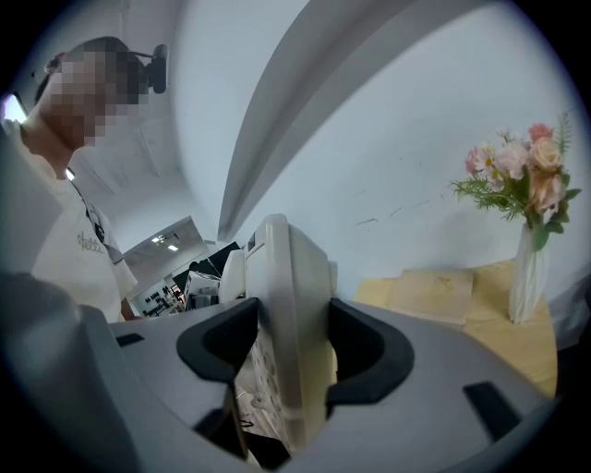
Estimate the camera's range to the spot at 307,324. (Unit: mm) 77 mm
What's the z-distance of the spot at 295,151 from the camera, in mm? 504 mm
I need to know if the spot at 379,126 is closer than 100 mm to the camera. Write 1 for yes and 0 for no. 0
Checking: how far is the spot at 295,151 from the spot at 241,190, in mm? 623 mm
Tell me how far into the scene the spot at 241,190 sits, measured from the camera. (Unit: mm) 986 mm
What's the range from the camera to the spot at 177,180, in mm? 2307 mm
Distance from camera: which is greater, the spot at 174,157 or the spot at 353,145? The spot at 174,157
